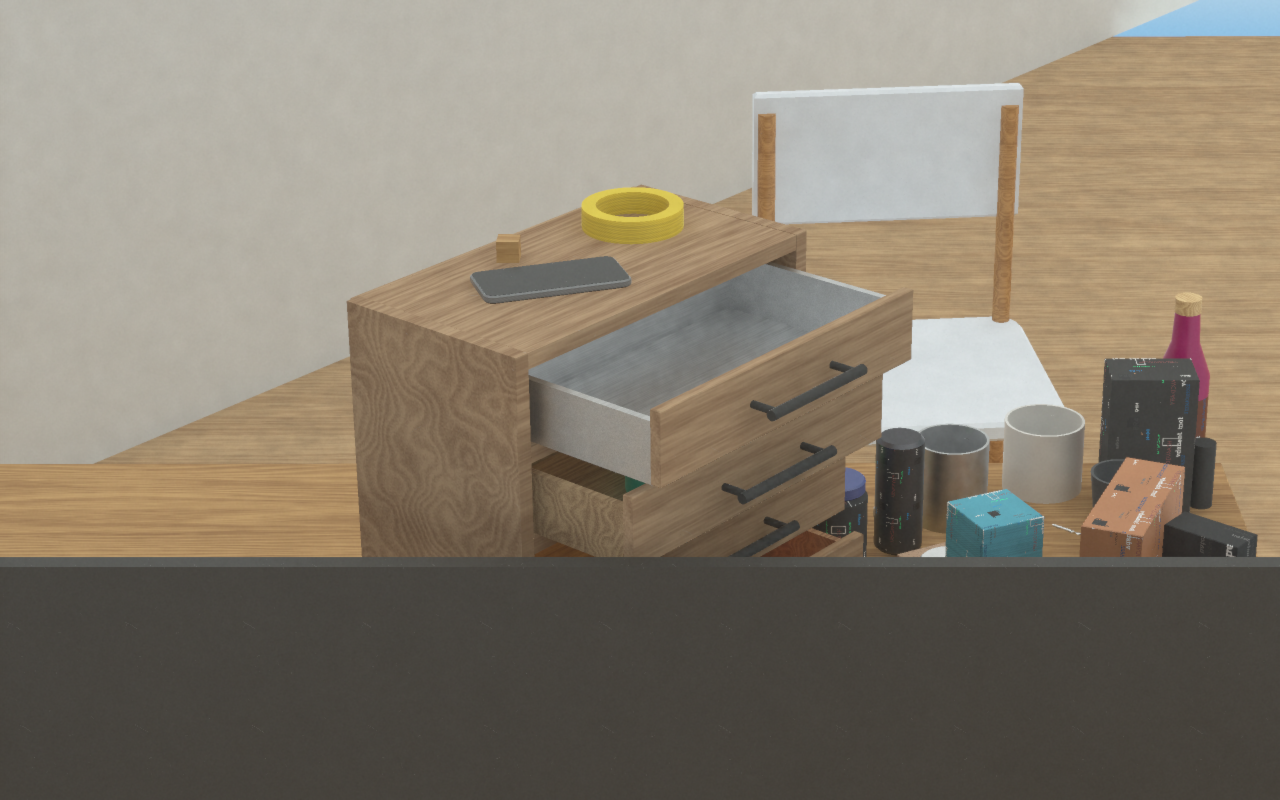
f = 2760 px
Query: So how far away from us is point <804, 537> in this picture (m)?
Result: 2.92 metres.
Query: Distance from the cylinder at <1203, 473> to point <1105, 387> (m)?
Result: 0.15 metres.
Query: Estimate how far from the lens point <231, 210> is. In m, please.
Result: 5.17 metres.
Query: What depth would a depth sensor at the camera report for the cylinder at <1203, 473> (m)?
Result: 3.12 metres.
